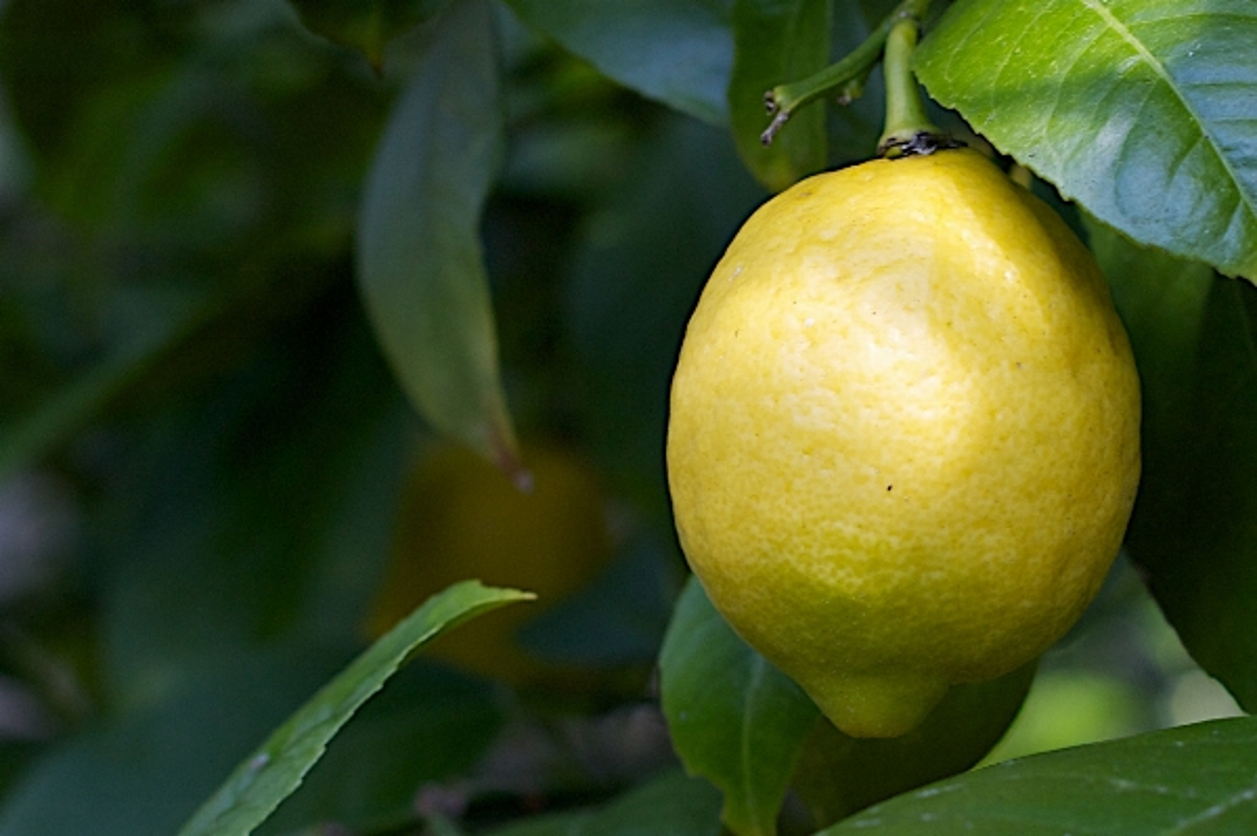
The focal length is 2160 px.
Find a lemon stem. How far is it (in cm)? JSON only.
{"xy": [906, 101], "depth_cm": 33.0}
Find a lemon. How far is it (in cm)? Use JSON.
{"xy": [903, 434], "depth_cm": 30.3}
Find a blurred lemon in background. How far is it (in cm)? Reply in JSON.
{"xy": [493, 550], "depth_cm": 56.7}
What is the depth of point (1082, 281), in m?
0.318
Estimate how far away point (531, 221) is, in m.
0.645
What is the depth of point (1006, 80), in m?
0.314
